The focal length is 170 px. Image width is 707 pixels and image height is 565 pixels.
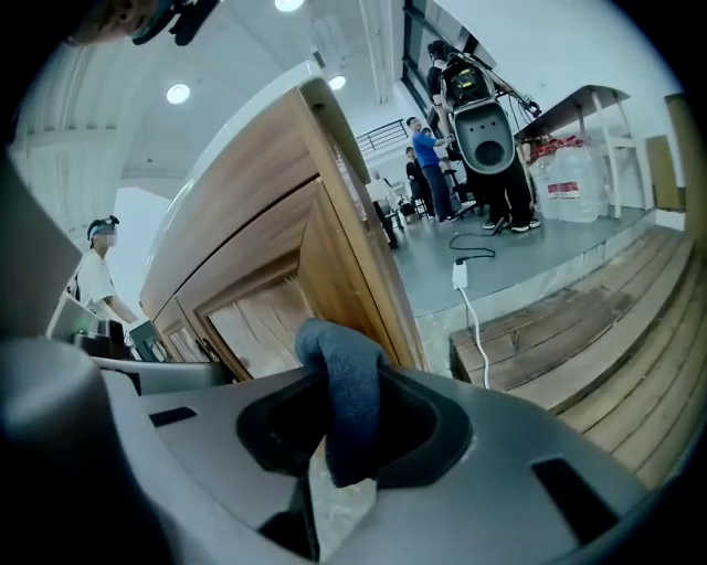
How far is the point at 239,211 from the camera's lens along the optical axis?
114mm

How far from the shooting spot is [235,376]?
0.678ft

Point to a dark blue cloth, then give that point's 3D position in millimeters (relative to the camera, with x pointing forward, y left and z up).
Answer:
(345, 403), at (75, 5, -63)

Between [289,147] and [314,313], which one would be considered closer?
[289,147]

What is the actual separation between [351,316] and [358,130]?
22.806 ft

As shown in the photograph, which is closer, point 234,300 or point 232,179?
point 232,179

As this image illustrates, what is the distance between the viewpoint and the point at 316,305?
0.132 m

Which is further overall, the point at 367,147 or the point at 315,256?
the point at 367,147

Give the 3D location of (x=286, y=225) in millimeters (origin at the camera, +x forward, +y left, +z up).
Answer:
(110, 49, 40)

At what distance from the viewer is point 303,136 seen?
8.6 centimetres

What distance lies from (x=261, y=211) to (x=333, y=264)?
0.069 meters

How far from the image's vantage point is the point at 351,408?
74mm

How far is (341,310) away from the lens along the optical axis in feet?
0.411

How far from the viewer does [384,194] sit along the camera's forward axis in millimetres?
1478

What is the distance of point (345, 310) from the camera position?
12.4 centimetres

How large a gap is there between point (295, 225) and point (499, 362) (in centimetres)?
54.2

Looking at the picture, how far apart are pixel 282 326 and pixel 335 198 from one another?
12.5 cm

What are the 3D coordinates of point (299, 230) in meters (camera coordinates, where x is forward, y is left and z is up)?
(0.109, 0.038, 0.036)
